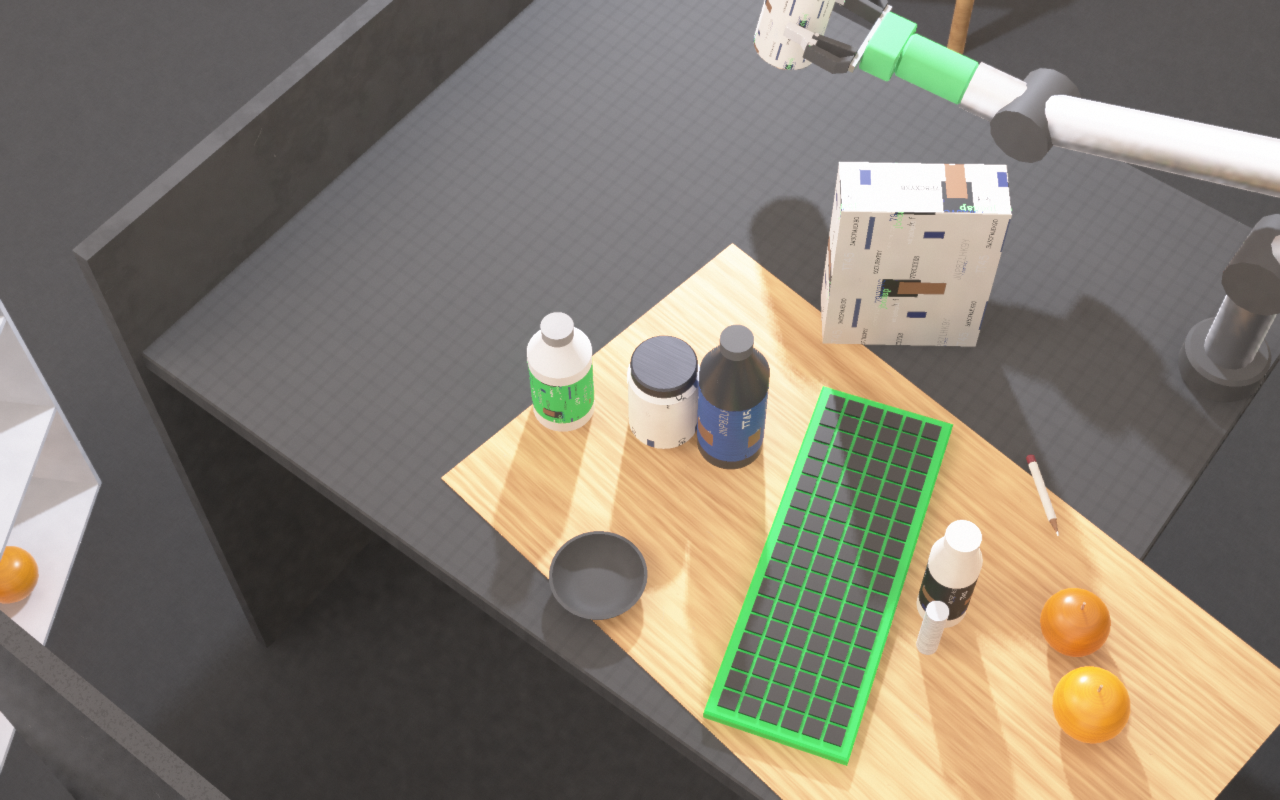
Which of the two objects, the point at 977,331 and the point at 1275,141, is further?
the point at 977,331

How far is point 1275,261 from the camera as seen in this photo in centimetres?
148.7

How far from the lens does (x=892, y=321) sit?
1.648 meters

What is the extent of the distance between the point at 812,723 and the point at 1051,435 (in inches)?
15.28

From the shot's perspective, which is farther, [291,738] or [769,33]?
[291,738]

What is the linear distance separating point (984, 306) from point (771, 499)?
10.94 inches

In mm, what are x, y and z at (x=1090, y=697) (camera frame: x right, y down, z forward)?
(377, 249, 1416)

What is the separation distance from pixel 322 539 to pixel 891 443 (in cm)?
91.5

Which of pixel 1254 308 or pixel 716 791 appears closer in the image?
pixel 1254 308

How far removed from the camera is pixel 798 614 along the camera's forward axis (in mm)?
1506

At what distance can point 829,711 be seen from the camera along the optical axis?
1459 millimetres

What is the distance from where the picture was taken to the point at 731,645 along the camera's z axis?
1.493 meters

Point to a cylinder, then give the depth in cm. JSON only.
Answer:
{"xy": [932, 627], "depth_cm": 145.5}

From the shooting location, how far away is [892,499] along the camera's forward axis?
1569 millimetres

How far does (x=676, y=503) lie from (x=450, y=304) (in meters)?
0.324

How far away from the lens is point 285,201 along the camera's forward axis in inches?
69.04

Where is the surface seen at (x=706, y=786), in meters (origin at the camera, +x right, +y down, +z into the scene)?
(0.084, 0.491, 2.151)

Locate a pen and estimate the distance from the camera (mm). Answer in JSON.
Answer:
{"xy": [1042, 492], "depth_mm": 1581}

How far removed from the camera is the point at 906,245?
154.7 centimetres
